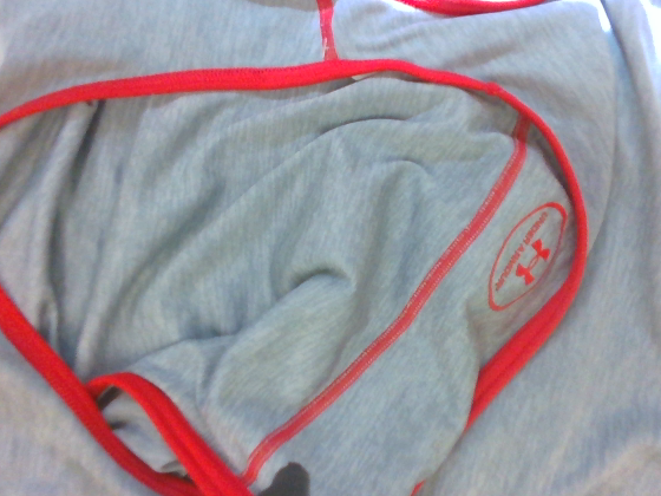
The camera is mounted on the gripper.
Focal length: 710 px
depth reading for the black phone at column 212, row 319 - no black phone in this image
distance camera to the oval logo at column 529, row 256 - 31.9 cm
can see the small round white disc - nope
